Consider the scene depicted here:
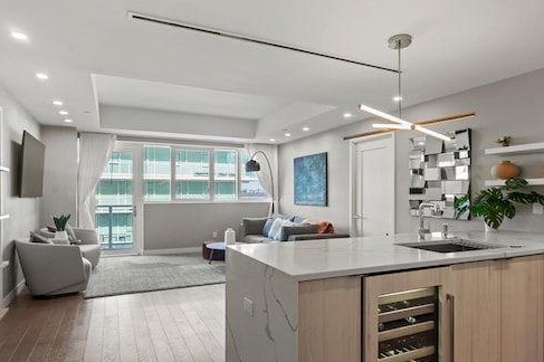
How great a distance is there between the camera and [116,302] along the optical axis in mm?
4144

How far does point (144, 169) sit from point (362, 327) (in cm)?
651

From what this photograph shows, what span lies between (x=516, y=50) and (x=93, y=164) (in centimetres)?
669

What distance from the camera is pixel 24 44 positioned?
2673 mm

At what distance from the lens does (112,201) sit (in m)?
7.10

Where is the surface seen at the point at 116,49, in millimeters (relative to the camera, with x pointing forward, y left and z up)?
(2781, 1231, 1041)

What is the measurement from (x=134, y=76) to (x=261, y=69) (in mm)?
1269

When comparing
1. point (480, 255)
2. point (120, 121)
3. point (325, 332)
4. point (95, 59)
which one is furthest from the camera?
point (120, 121)

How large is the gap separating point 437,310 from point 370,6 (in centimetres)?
182

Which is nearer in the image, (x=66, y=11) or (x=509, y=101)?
(x=66, y=11)

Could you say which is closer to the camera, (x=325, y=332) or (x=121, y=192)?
(x=325, y=332)

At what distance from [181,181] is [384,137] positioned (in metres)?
4.48

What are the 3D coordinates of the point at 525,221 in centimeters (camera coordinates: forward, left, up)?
(331, -242, -39)

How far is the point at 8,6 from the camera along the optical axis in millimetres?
2132

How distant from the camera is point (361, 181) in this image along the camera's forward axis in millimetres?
5567

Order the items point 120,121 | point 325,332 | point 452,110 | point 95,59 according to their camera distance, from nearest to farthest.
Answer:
point 325,332
point 95,59
point 452,110
point 120,121

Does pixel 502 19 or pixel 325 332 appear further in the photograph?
pixel 502 19

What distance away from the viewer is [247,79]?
140 inches

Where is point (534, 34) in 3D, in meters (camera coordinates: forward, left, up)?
(2.50, -1.89, 1.06)

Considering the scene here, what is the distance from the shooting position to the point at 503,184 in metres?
3.26

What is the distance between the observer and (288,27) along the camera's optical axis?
7.89ft

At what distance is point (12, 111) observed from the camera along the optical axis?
14.0 feet

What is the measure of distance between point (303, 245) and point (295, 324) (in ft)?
2.86
